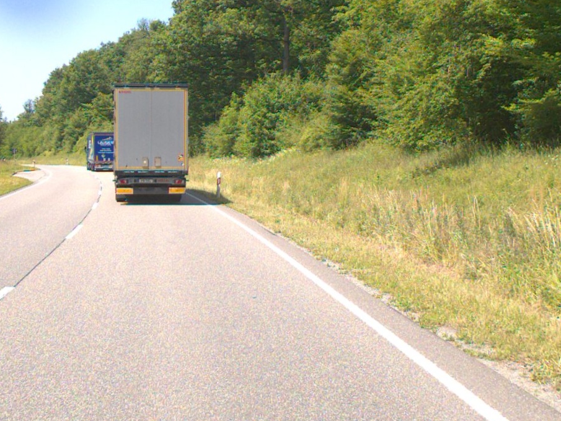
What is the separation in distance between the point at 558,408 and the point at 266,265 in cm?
868

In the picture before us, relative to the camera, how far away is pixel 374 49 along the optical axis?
4947 cm

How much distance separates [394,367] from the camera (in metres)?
7.64

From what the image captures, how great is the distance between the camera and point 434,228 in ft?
55.9

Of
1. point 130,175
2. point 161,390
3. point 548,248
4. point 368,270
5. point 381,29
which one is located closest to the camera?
point 161,390

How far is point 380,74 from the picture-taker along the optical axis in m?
40.5

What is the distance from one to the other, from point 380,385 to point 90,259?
9.29 meters

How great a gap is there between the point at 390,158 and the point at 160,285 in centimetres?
2406

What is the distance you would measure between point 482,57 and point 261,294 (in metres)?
16.3

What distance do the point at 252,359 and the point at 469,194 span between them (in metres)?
15.1

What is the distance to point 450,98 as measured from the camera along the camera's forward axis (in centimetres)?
3114

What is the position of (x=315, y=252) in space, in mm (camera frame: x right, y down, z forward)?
(587, 674, 17234)

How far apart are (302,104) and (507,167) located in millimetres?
42549

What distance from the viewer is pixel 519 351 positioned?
27.7 feet

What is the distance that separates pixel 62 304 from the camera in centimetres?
1066

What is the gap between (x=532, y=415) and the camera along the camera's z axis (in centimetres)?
639

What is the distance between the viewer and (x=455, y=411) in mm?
6417

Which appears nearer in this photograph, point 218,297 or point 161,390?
point 161,390

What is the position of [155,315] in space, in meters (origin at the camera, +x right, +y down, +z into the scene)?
(-1.25, 1.00, 10.01)

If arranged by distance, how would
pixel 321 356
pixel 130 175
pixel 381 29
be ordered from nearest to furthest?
pixel 321 356, pixel 130 175, pixel 381 29

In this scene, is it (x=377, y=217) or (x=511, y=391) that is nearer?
(x=511, y=391)

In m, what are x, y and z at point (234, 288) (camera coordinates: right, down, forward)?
(-0.58, 0.91, 12.35)

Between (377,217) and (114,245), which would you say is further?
(377,217)
